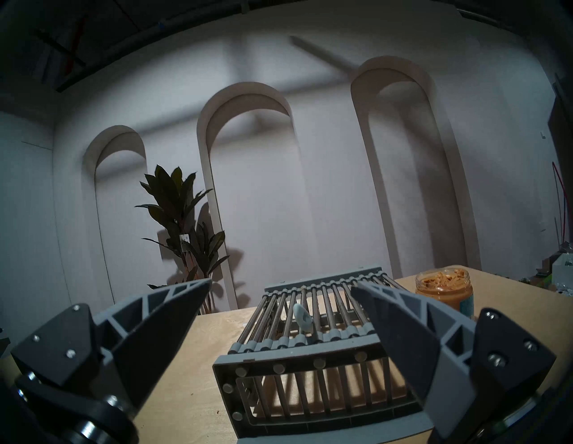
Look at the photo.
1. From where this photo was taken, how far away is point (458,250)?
1.745 metres
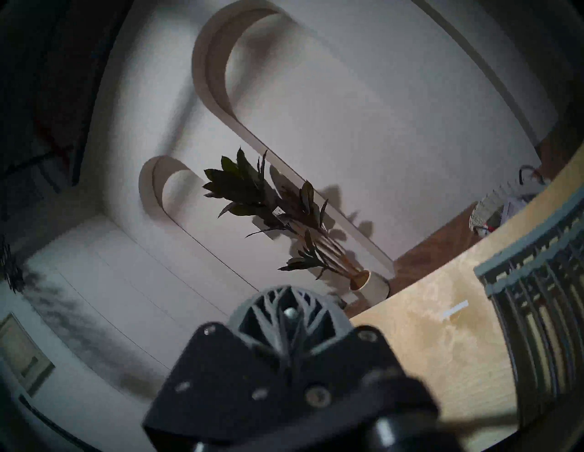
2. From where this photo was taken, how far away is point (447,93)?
1.056 metres
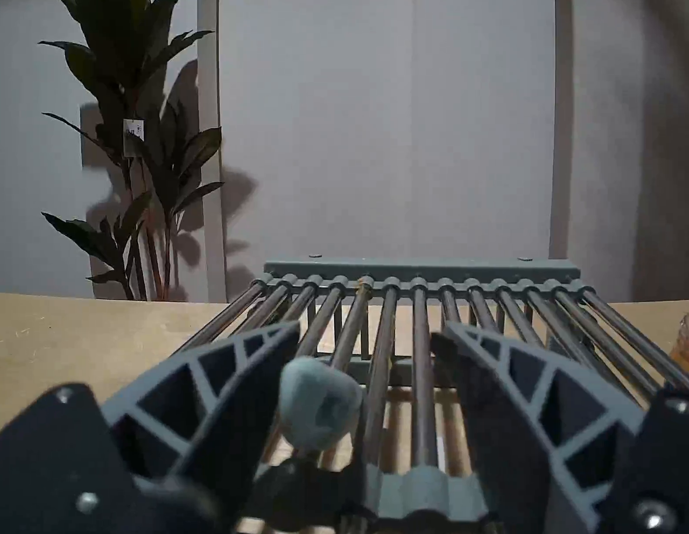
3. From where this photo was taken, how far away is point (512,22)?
1.324 metres
